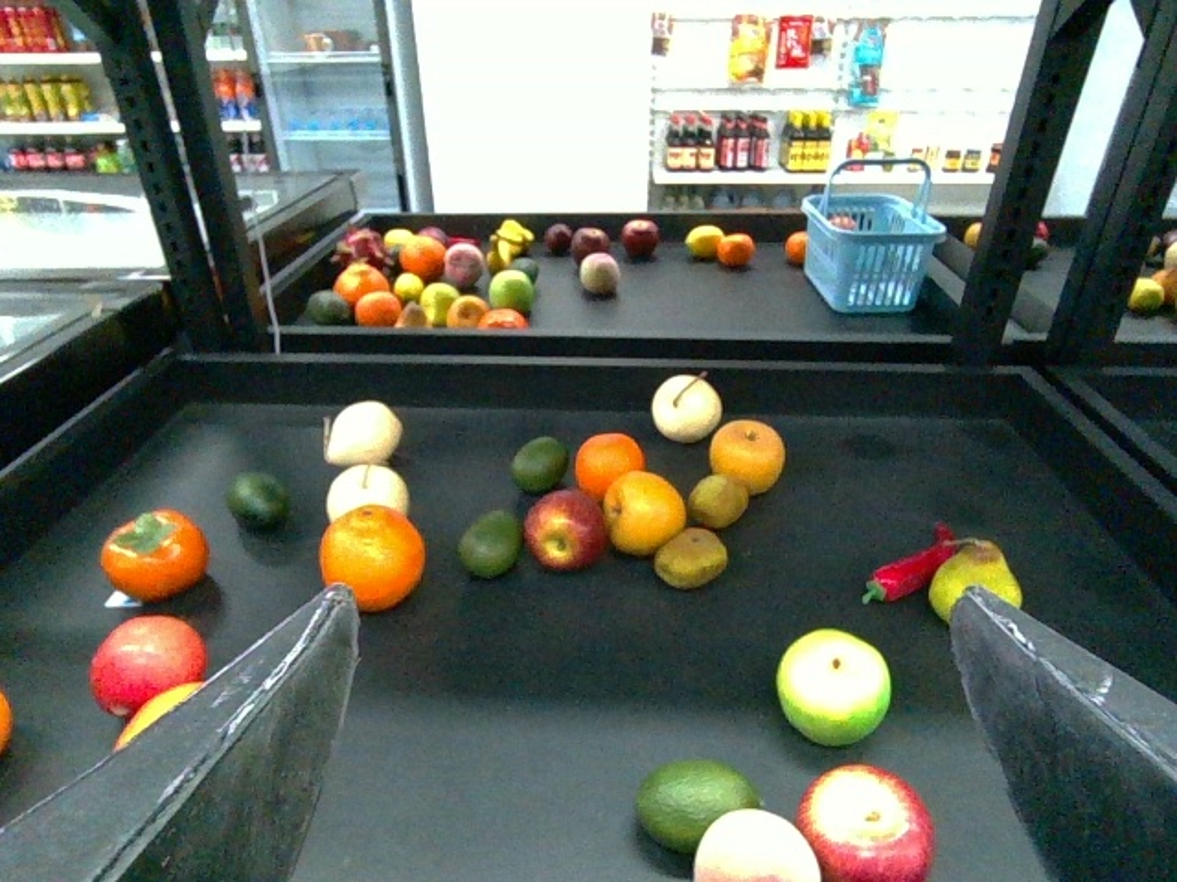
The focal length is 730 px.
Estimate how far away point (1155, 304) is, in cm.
132.0
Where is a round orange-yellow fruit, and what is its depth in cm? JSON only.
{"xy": [642, 513], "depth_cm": 71.8}
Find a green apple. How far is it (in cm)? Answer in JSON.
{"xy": [834, 684], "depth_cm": 53.6}
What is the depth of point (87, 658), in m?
0.635
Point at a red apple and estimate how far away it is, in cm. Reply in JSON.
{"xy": [865, 829], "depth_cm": 43.7}
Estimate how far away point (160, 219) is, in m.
0.938
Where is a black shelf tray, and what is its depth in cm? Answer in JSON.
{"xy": [514, 715], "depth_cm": 58.5}
